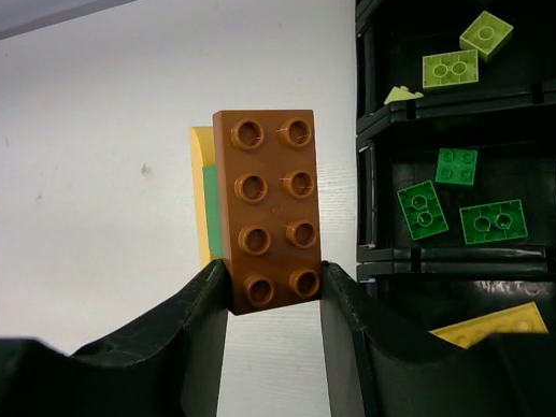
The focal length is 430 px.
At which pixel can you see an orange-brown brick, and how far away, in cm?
(268,206), 13.1 cm

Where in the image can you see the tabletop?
(73,170)

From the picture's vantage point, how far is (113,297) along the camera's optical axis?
0.52m

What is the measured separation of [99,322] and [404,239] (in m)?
0.38

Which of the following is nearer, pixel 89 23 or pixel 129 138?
pixel 129 138

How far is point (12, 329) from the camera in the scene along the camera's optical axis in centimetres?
57.7

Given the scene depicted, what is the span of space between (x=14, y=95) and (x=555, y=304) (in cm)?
77.4

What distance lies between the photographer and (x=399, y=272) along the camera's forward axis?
31.7 cm

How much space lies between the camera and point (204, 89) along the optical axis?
52.2cm

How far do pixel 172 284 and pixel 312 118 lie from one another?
39.6 cm

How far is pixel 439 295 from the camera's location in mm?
371

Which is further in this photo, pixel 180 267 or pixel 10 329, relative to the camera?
pixel 10 329

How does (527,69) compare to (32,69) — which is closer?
(527,69)

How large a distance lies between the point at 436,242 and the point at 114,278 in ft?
1.24

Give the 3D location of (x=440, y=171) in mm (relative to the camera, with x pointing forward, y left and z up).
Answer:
(368, -141, 32)

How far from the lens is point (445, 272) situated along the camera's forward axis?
0.30 meters

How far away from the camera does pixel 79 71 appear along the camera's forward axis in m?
0.62

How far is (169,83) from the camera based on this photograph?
0.55 metres

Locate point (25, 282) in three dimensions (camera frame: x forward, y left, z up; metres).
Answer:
(0.584, 0.354, -0.103)
